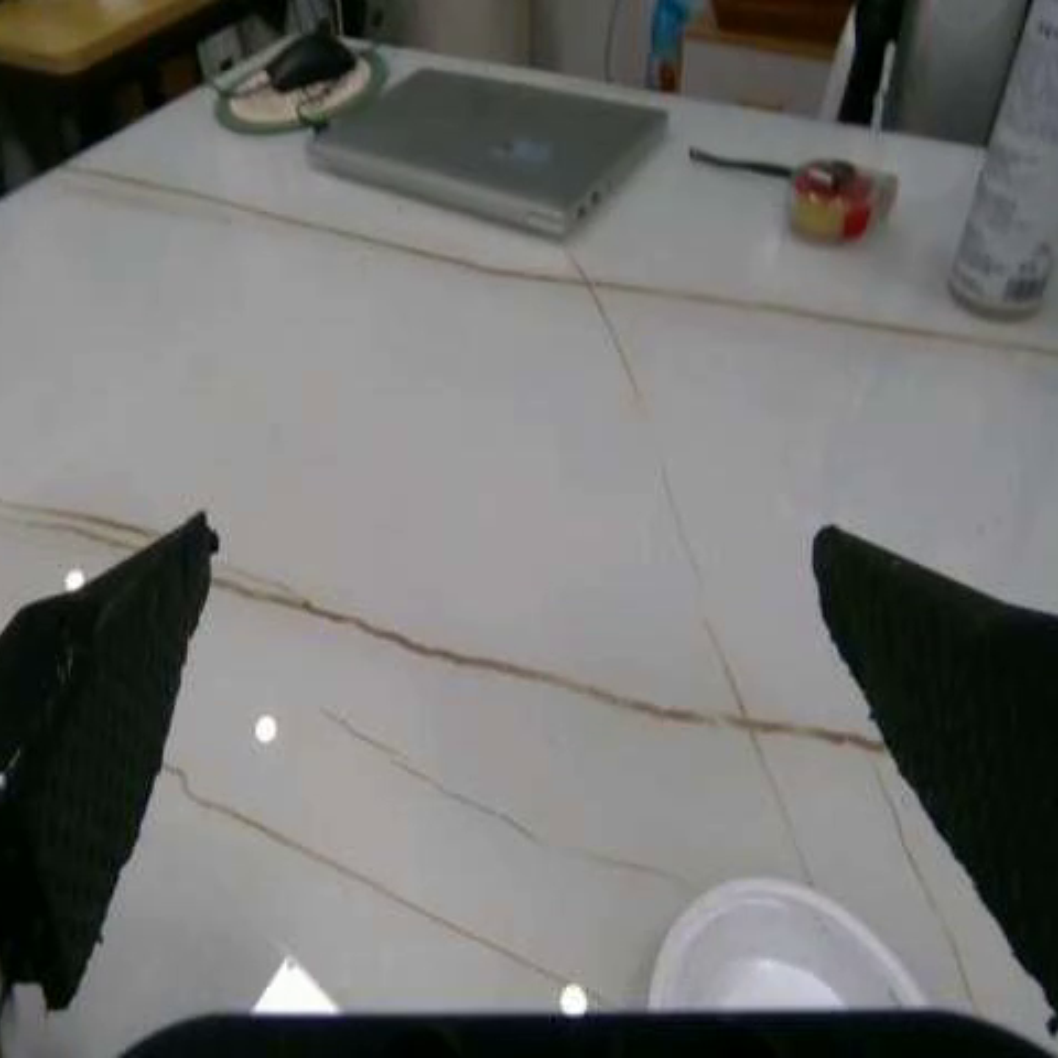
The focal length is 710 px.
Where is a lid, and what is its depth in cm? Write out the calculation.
Pixel: (774, 959)
Endpoints: (662, 944), (884, 944)
Apparent size = 884 - 662 = 222 px
Actual size ≈ 7.8 cm
Depth = focal length × actual size / apparent size = 710 × 7.8 / 222 = 24.9 cm
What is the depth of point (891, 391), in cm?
42.0
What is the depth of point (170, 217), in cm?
69.6
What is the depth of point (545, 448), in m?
0.43
